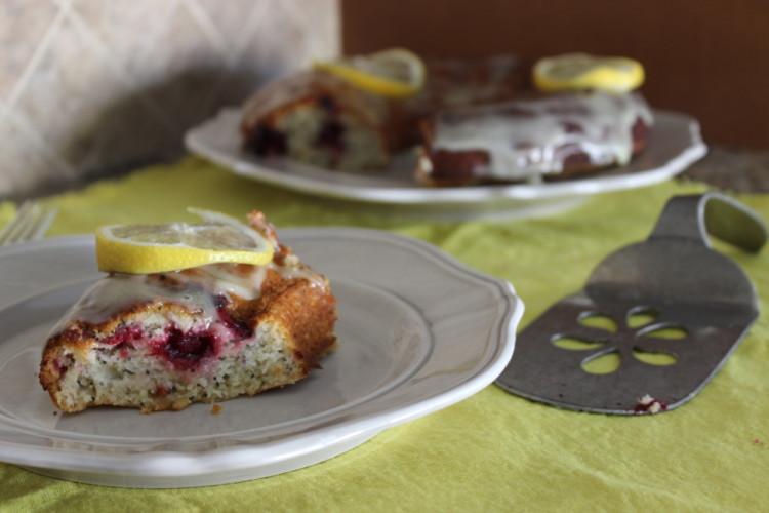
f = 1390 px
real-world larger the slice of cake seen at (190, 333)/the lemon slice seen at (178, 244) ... the slice of cake
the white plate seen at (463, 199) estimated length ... 249 millimetres
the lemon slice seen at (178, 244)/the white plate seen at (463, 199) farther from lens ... the white plate
